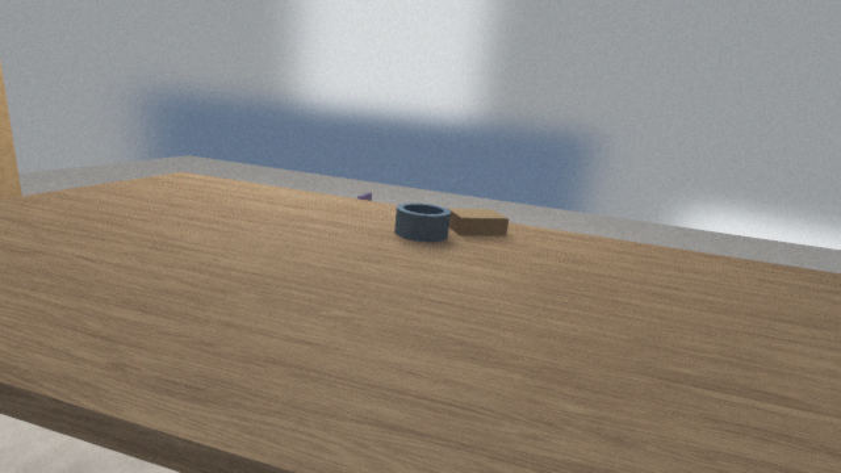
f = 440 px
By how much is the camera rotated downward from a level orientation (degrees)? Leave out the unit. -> 16
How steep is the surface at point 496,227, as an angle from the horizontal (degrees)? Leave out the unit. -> 90
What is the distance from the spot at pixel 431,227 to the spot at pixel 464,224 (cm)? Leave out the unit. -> 8.8
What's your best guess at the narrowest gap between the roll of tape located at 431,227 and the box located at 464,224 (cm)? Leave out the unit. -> 2.2
